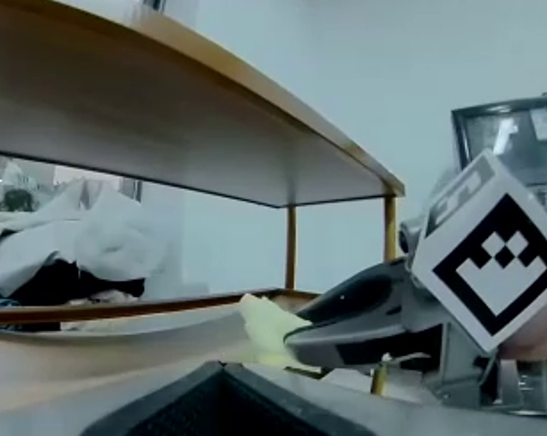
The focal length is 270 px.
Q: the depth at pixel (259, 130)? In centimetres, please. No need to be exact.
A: About 23 cm.
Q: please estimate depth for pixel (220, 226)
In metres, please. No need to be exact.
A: About 0.74 m.
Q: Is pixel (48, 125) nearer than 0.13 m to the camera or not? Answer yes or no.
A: No.
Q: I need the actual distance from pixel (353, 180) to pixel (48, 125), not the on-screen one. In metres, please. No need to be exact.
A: About 0.38 m.
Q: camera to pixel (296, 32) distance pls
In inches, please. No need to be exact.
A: About 51 in.
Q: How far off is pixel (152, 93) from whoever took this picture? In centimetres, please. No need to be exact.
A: About 16 cm.
